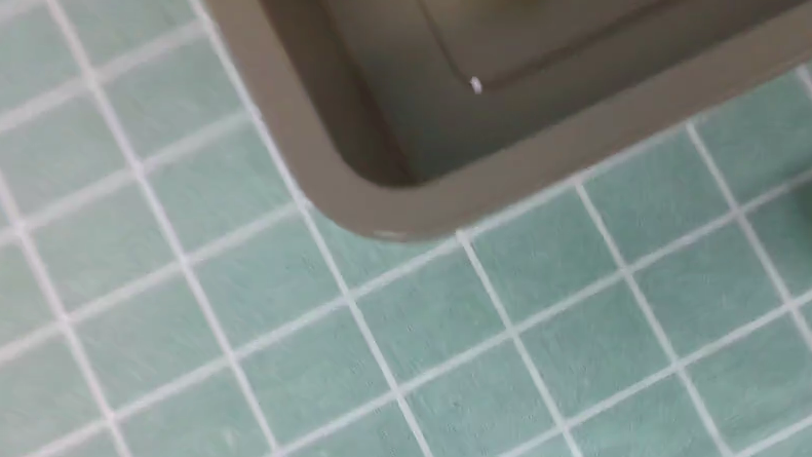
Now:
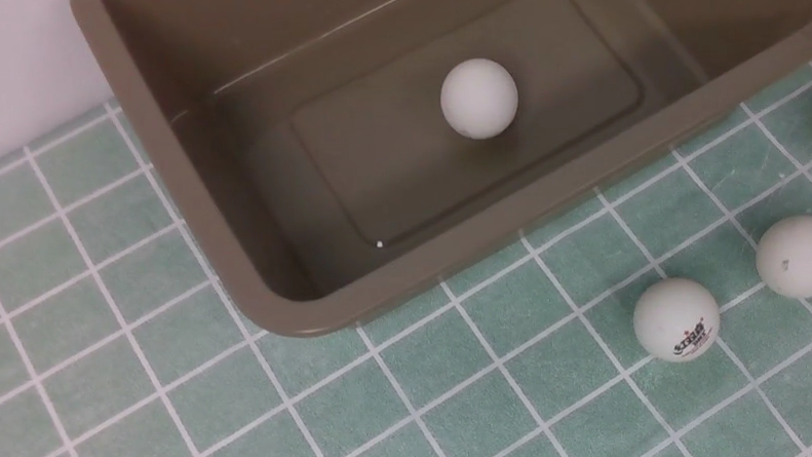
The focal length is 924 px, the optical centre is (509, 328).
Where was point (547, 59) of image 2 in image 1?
out of view
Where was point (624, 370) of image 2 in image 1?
[791, 299]
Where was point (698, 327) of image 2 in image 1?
out of view
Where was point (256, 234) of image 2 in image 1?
[320, 71]
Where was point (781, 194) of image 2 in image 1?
out of view
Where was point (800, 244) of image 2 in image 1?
out of view
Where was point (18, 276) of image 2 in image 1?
out of view
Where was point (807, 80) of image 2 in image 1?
out of view
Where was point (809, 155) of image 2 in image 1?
out of view
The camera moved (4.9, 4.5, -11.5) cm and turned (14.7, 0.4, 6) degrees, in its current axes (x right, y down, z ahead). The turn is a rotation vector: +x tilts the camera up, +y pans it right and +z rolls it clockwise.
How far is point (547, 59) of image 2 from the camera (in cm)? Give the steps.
In image 1: out of view, so can't triangulate
Depth by eye ≈ 52.2 cm
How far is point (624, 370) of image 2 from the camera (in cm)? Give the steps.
In image 1: (791, 299)
Lens distortion: small
With the camera's turn undone = (791, 299) rotated by (-14.7, -0.4, -6) degrees = (798, 509)
Shift in x = 798 − 624 = 174 px
Pixels from centre = 798 − 509 = 289 px
Depth = (focal length × move right − pixels from centre × move ahead) ÷ shift = (924 × 4.9 − 289 × (-11.5)) ÷ 174 = (4527.6 − (-3323.5)) ÷ 174 = 7851.1 ÷ 174 = 45.1 cm
